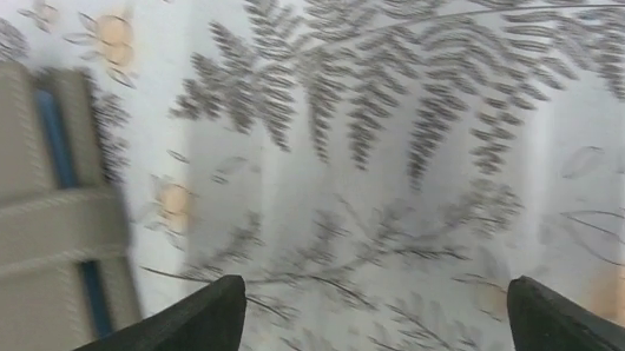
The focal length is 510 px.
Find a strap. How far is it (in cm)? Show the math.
Location: (63, 227)
Endpoints: (29, 199), (41, 268)
Span in the image = sqrt((41 - 29)^2 + (268 - 199)^2) = 70 px
Real span: about 2.1 cm
Depth = focal length * real span / span in the image = 510 * 2.1 / 70 = 15.3 cm
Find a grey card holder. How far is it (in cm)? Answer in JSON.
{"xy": [4, 280], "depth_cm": 15.5}
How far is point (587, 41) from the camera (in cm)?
15.1
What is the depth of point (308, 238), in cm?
16.1
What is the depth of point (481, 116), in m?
0.155
